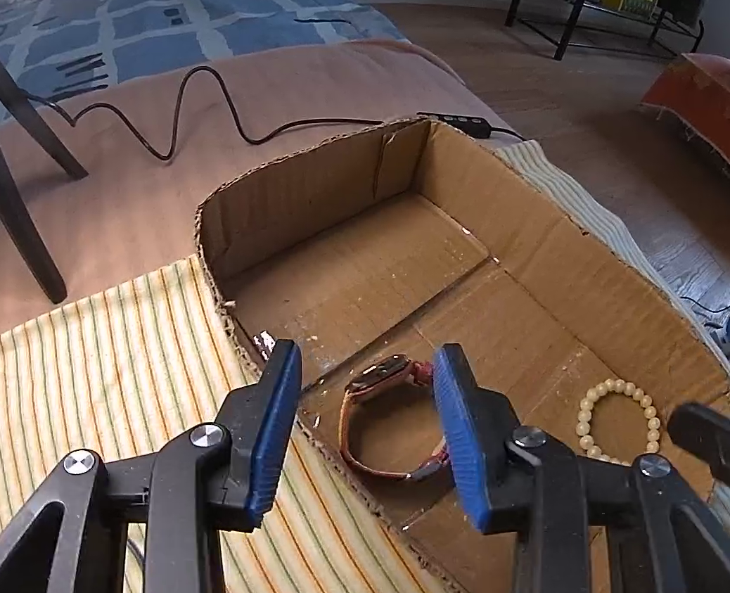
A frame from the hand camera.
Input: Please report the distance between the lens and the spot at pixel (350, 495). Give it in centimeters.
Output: 19
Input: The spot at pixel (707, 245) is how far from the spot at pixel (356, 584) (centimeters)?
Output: 118
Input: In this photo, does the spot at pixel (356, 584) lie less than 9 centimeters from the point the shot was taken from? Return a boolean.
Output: False
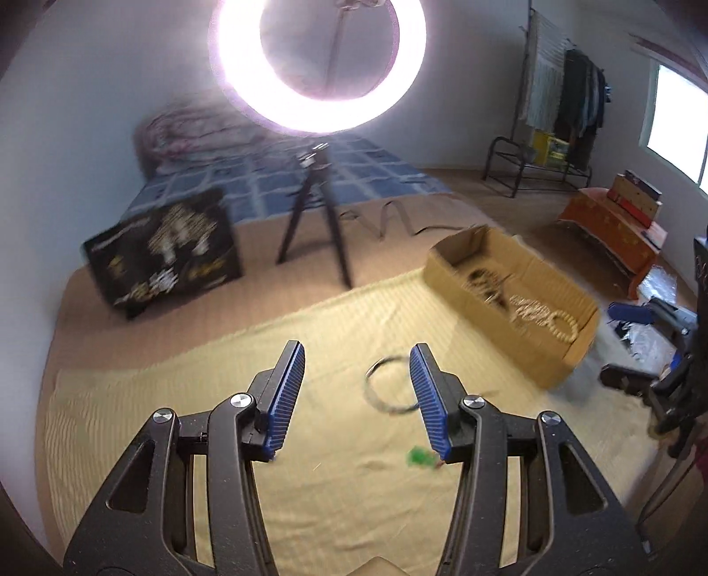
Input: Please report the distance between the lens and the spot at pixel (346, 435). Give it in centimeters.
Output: 24
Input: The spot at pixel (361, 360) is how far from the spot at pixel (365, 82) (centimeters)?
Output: 34
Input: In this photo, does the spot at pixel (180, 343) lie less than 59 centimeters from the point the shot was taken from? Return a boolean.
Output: True
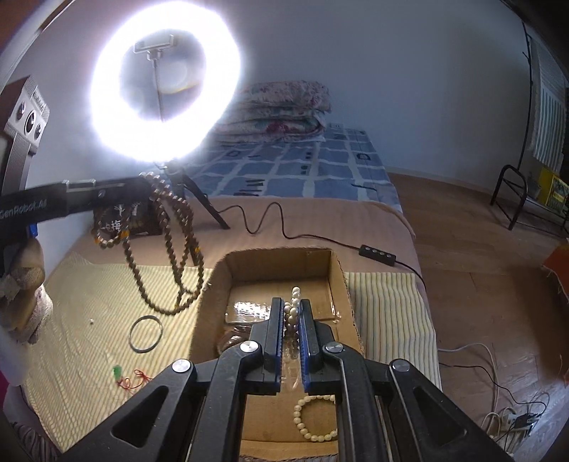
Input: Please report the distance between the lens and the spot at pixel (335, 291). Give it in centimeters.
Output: 30
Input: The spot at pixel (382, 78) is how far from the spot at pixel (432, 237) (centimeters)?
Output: 107
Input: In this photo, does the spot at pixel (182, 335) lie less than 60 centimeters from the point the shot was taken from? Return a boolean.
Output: True
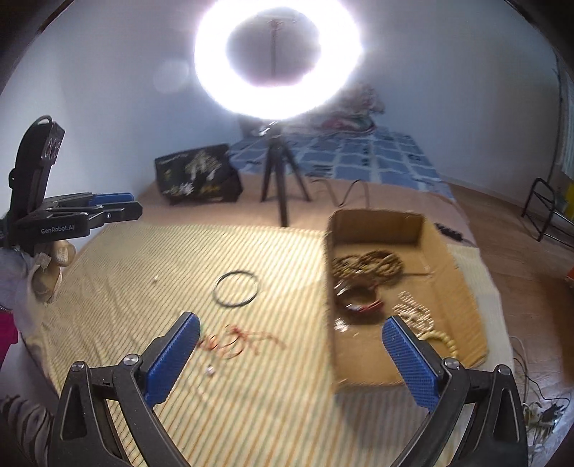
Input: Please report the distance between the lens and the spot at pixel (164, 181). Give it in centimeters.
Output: 51
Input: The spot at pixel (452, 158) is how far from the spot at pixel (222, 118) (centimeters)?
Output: 161
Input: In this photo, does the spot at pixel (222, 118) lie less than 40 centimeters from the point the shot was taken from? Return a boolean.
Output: False
